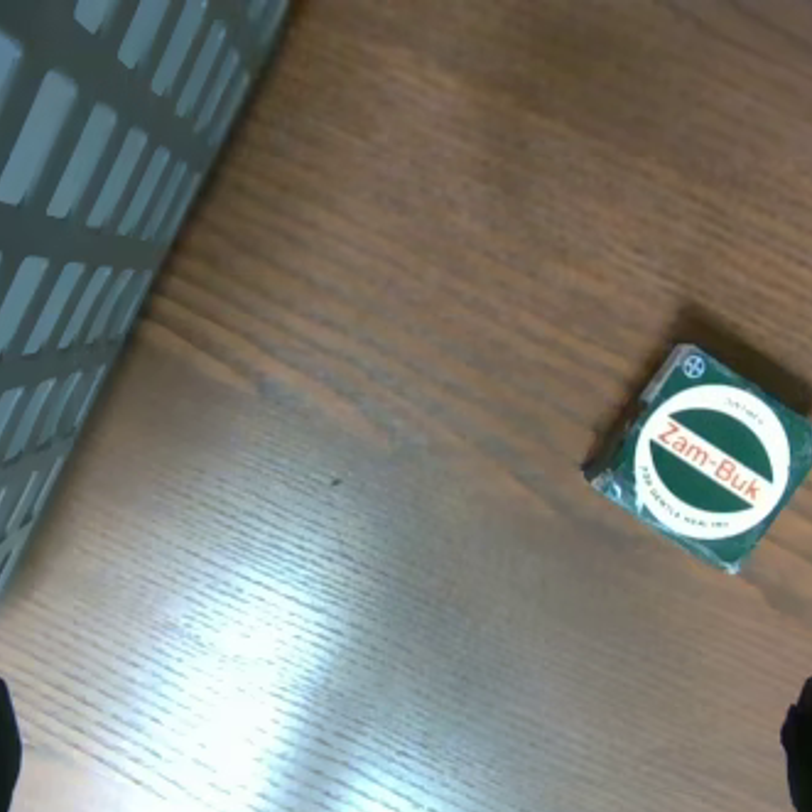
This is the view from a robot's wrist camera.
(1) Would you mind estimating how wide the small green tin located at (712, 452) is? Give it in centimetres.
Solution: 6 centimetres
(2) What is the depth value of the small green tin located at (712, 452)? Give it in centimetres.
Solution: 29 centimetres
